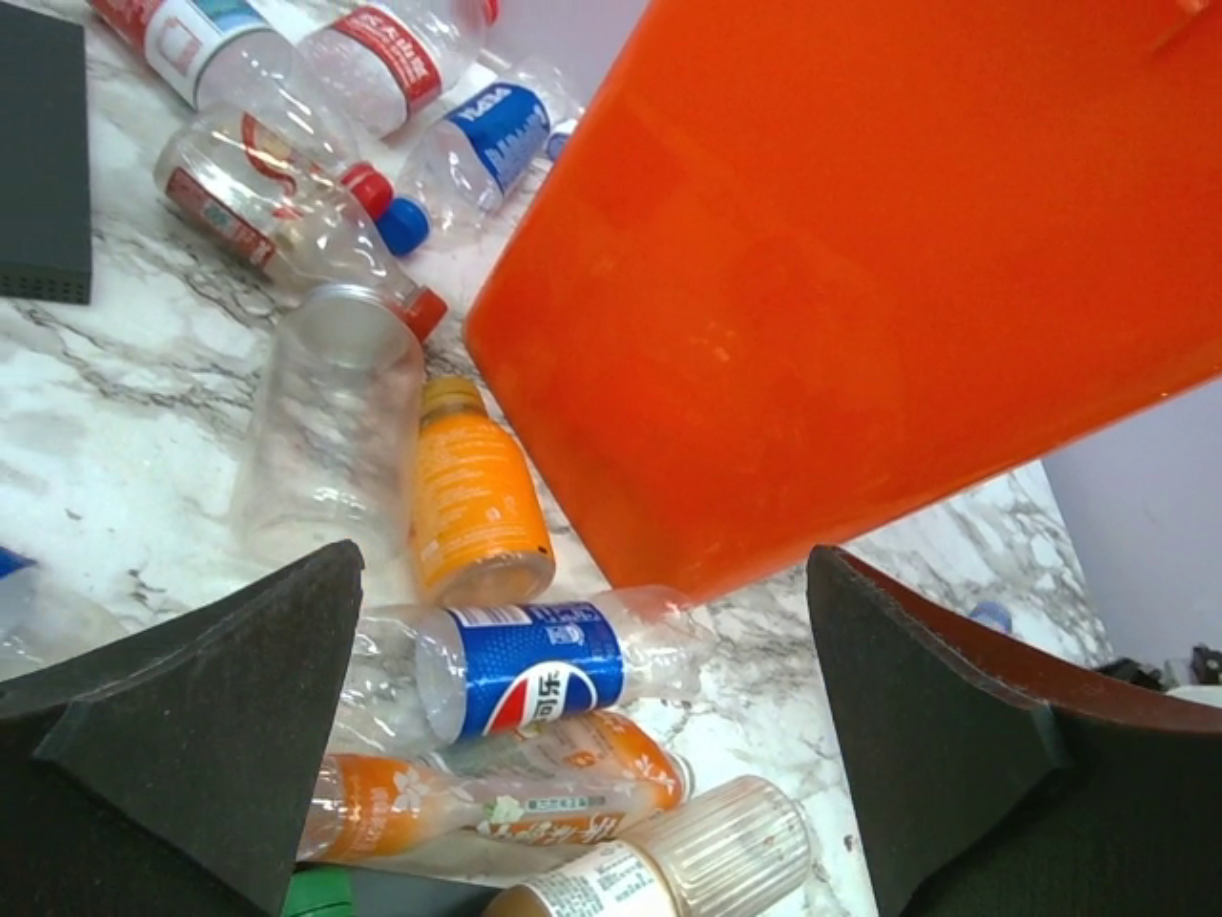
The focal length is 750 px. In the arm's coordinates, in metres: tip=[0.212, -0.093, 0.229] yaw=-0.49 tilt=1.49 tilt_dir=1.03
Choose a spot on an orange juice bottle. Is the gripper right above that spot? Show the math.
Orange juice bottle: at (482, 545)
Where the gripper would land: (297, 772)
Gap right in the image: about 0.044 m
Gap up in the image: about 0.090 m
Image right, in the arm's axes = (cos(yaw), sin(yaw)) = (cos(-0.49), sin(-0.49)) = (0.882, -0.471)
Image up, in the arm's axes = (-sin(yaw), cos(yaw)) = (0.471, 0.882)
Move = gap right * image right + gap up * image up = 0.044 * (0.882, -0.471) + 0.090 * (0.471, 0.882) = (0.081, 0.059) m
New position = tip + move = (0.212, -0.093) + (0.081, 0.059) = (0.293, -0.034) m
Length of the move = sqrt(0.081^2 + 0.059^2) = 0.100 m
Lined up (within 0.02 m)? 0.100 >= 0.02, so no
